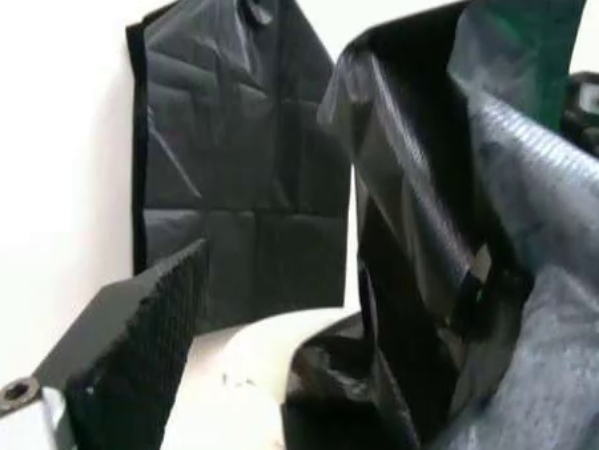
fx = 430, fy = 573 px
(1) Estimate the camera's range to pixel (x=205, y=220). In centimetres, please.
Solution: 54.5
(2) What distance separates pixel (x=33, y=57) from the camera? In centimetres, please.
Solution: 46.3
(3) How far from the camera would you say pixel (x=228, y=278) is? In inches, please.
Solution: 22.8
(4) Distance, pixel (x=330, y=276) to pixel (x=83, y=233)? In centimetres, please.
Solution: 32.7
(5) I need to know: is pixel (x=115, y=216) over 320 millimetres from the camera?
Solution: Yes.
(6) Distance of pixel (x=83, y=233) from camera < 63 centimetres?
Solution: Yes.
